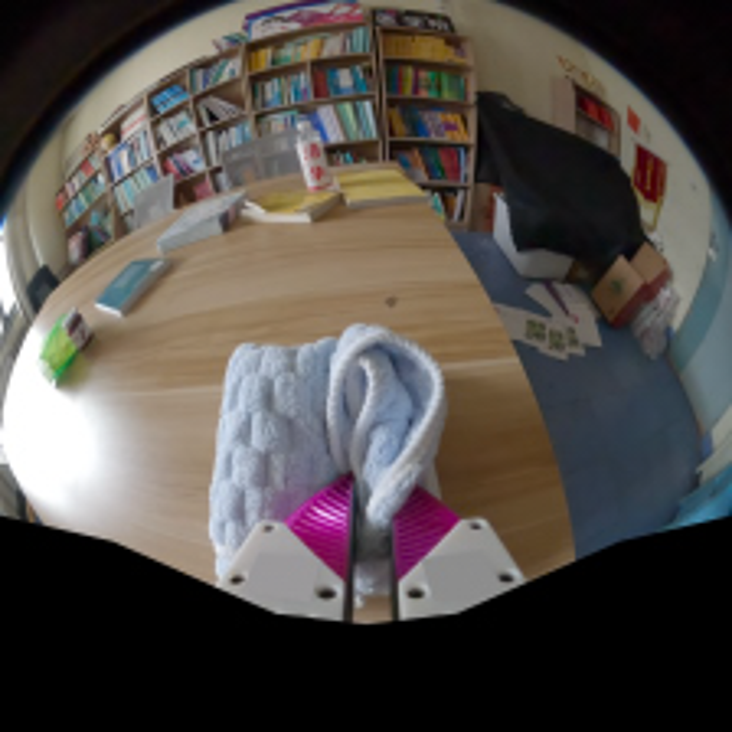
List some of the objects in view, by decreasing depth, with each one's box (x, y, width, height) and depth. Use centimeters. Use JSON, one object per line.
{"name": "cardboard box", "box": [471, 183, 32, 49], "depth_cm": 180.2}
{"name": "cardboard box", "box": [493, 193, 79, 88], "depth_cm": 140.5}
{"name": "yellow book", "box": [337, 170, 91, 39], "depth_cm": 59.4}
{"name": "yellow book", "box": [242, 190, 101, 32], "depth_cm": 55.8}
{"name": "white bottle", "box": [297, 121, 36, 72], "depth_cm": 52.3}

